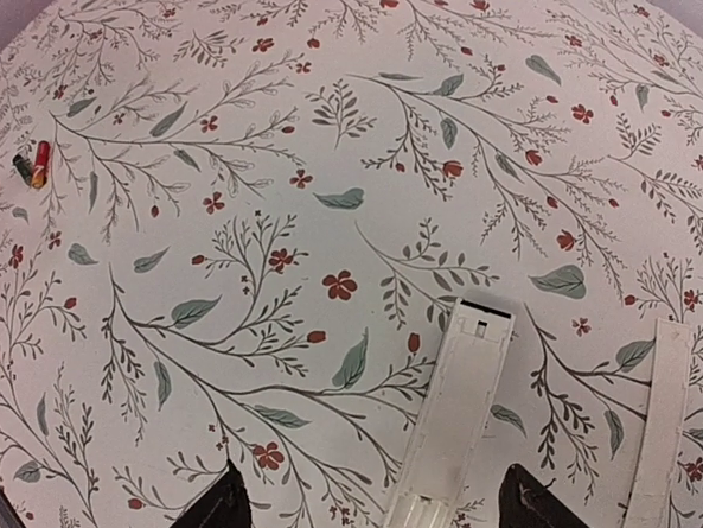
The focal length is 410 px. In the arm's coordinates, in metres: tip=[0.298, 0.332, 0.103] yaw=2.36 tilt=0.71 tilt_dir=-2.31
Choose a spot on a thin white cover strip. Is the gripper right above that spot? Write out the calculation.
Thin white cover strip: pixel (668, 398)
Going straight down, the gripper lands at: (380, 443)
Offset right in the picture ≈ 0.167 m
Offset up in the picture ≈ 0.008 m
Picture right, in the arm's axes = (cos(yaw), sin(yaw)) = (cos(2.36), sin(2.36)) = (-0.710, 0.704)
Picture up, in the arm's axes = (-sin(yaw), cos(yaw)) = (-0.704, -0.710)
Move = offset right · picture right + offset up · picture up = 0.167 · (-0.710, 0.704) + 0.008 · (-0.704, -0.710) = (-0.124, 0.112) m
New position = tip + move = (0.298, 0.332) + (-0.124, 0.112) = (0.174, 0.444) m
Length of the move = √((-0.124)² + 0.112²) = 0.167 m
Lined up (within 0.02 m)? 0.167 ≥ 0.02, so no
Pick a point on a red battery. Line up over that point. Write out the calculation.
Red battery: pixel (43, 148)
Going straight down, the gripper lands at: (380, 443)
Offset right in the picture ≈ -0.265 m
Offset up in the picture ≈ 0.200 m
Picture right, in the arm's axes = (cos(yaw), sin(yaw)) = (cos(2.36), sin(2.36)) = (-0.710, 0.704)
Picture up, in the arm's axes = (-sin(yaw), cos(yaw)) = (-0.704, -0.710)
Move = offset right · picture right + offset up · picture up = -0.265 · (-0.710, 0.704) + 0.200 · (-0.704, -0.710) = (0.047, -0.329) m
New position = tip + move = (0.298, 0.332) + (0.047, -0.329) = (0.345, 0.003) m
Length of the move = √(0.047² + (-0.329)²) = 0.332 m
Lined up already (within 0.02 m)? 0.332 ≥ 0.02, so no
